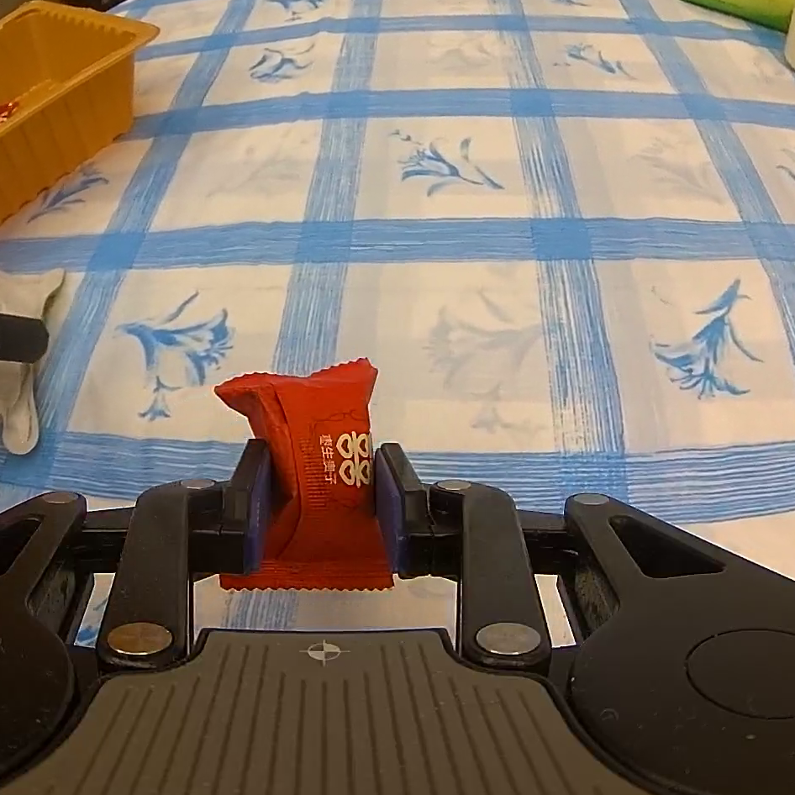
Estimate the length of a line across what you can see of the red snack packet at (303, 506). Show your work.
Physical size ≈ 4.9 cm
Opposite edges: (299, 377), (307, 589)
Size in pixels = √((307 - 299)² + (589 - 377)²) = 212 px
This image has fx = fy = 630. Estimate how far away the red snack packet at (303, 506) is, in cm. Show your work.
Distance from the camera = focal length · physical size / size in pixels = 630 · 4.9 / 212 = 14.6 cm
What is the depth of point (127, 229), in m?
0.329
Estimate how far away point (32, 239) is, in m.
0.341
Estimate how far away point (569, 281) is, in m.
0.259
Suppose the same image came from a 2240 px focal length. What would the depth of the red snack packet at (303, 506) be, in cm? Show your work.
Distance from the camera = focal length · physical size / size in pixels = 2240 · 4.9 / 212 = 51.8 cm
